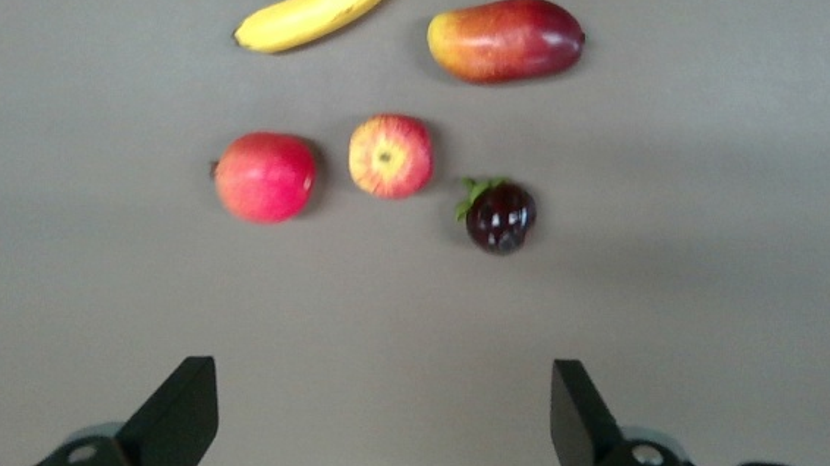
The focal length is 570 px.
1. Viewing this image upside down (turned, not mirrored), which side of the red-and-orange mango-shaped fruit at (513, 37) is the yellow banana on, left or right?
Right
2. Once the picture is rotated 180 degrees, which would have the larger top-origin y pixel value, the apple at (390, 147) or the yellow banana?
The yellow banana
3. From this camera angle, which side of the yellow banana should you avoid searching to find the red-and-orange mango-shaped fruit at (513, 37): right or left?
Left
